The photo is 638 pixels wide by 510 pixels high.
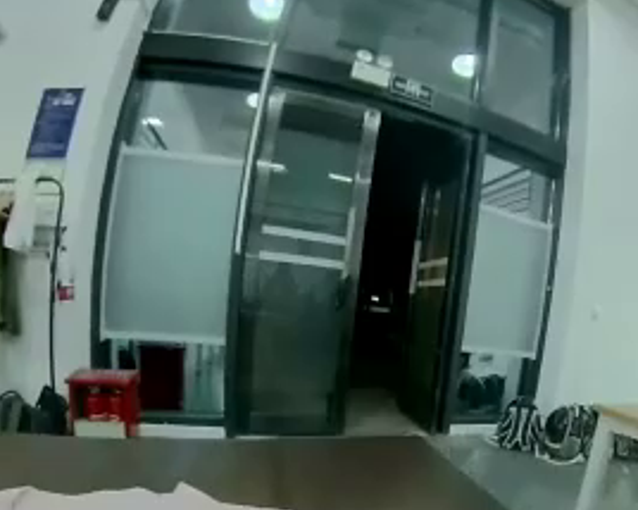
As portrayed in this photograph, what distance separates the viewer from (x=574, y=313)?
247.8 cm

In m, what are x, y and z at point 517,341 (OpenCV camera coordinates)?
(1.717, 0.700, 2.763)

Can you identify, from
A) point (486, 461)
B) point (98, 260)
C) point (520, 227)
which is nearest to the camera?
point (486, 461)

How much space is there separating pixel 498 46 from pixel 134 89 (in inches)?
117.95

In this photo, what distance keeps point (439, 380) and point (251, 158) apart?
6.872ft

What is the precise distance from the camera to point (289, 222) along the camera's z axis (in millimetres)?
2589

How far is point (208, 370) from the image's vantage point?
248.3cm

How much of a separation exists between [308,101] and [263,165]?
1.892 ft

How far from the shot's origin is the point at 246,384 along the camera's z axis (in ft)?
7.966

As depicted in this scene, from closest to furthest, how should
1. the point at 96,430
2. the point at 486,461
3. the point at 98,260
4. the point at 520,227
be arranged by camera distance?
the point at 96,430 < the point at 486,461 < the point at 98,260 < the point at 520,227

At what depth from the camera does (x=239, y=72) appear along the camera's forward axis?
264.7 centimetres

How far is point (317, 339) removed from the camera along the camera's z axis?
8.262ft

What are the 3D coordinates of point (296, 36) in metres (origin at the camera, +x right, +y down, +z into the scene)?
(-0.232, -1.685, 2.822)

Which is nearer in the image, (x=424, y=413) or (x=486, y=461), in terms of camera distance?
(x=486, y=461)

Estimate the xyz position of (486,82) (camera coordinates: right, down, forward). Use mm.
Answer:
(1337, -1568, 2920)

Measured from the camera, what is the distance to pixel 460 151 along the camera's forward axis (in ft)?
9.356

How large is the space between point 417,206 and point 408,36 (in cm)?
146.0

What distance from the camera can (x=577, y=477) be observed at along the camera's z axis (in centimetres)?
167.2

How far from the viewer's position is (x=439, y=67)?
9.720ft

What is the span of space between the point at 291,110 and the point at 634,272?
3.280 metres

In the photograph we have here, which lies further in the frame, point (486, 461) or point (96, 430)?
point (486, 461)

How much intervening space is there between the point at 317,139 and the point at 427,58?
1247mm

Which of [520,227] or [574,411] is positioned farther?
[520,227]
